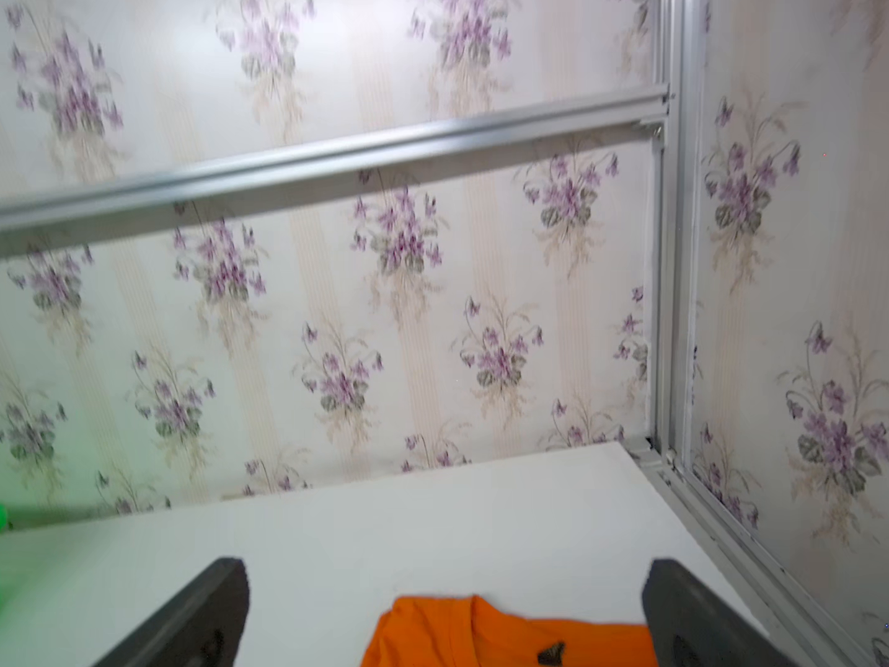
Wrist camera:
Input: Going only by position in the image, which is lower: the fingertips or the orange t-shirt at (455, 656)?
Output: the orange t-shirt at (455, 656)
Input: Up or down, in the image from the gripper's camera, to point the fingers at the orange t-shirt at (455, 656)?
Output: down
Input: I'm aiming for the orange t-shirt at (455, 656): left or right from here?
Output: right
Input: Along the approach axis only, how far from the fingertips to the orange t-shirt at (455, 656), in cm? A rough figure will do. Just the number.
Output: 12
